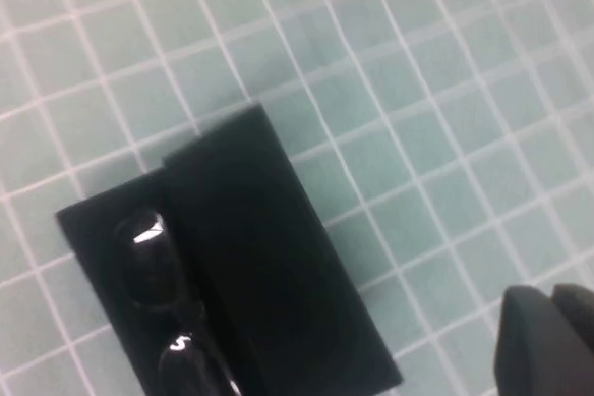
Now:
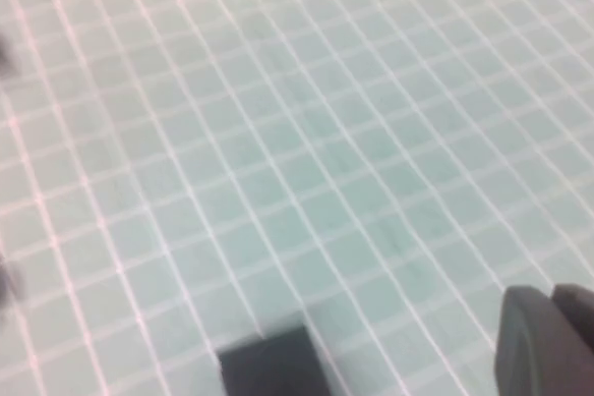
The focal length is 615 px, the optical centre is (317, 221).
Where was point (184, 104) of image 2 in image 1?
out of view
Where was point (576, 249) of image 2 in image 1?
[533, 48]
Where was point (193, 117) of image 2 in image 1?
out of view
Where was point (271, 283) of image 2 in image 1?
[144, 82]
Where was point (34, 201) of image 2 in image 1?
out of view
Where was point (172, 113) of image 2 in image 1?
out of view
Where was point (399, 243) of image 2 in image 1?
[316, 33]
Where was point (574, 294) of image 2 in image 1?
on the gripper
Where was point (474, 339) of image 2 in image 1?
[398, 160]
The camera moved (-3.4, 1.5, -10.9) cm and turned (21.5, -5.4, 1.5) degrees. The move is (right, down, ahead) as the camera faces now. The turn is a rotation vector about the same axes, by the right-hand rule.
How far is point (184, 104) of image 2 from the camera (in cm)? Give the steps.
Match in image 1: out of view, so can't triangulate
Depth by eye ~ 62.4 cm
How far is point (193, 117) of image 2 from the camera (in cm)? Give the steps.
Match in image 1: out of view, so can't triangulate
Depth by eye ~ 61.6 cm
